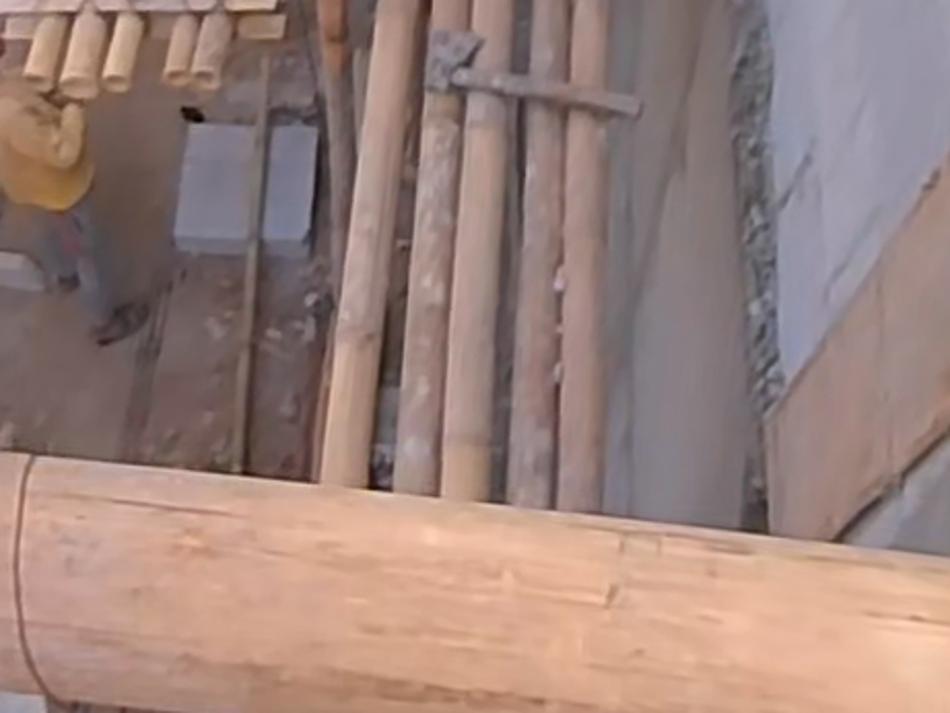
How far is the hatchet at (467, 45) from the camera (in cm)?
189.1
